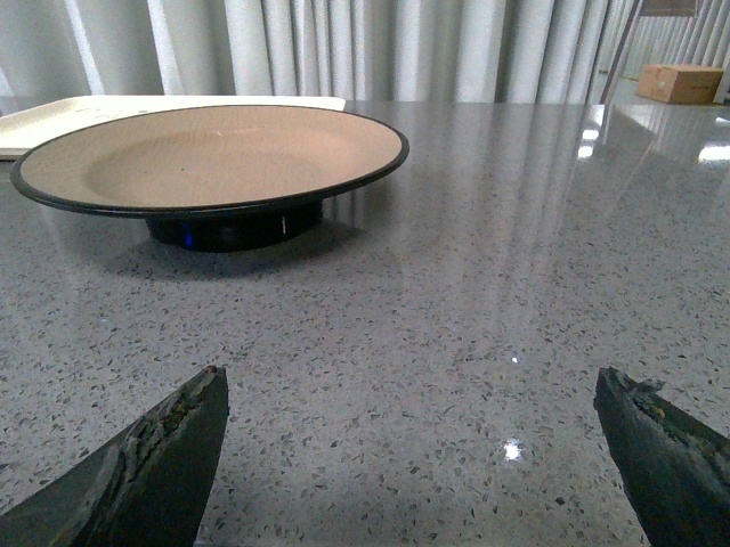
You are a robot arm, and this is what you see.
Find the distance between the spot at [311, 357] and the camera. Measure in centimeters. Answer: 17.6 cm
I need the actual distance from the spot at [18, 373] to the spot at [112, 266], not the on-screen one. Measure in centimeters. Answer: 8.3 cm
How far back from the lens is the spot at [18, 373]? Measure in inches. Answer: 6.6 in
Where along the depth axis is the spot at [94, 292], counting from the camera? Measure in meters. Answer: 0.216 m
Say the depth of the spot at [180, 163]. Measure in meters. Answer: 0.318 m
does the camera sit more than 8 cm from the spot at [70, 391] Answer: yes
